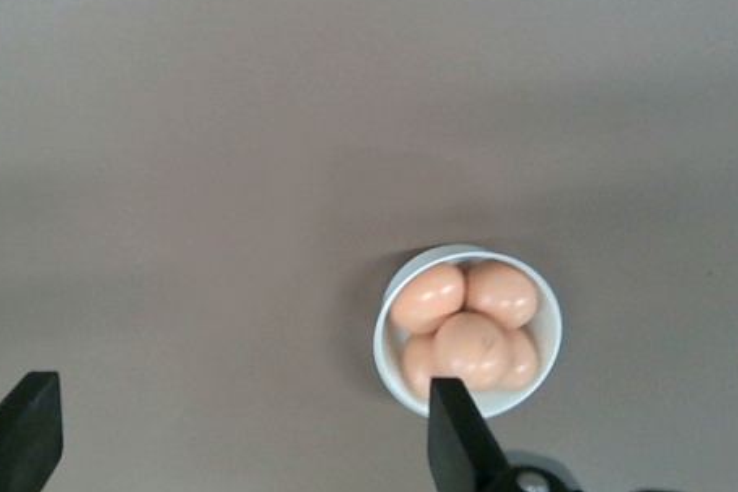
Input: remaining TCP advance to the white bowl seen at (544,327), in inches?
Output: 9.3
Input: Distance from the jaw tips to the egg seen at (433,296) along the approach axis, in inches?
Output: 8.9
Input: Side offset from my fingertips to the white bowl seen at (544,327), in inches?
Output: 7.0 to the right
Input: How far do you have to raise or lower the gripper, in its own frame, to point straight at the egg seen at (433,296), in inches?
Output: 2.1 down
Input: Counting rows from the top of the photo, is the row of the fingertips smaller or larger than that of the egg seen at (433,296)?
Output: larger
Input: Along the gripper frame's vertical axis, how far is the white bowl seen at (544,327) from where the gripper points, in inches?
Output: 3.1 down
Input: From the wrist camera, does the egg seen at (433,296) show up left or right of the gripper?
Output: right
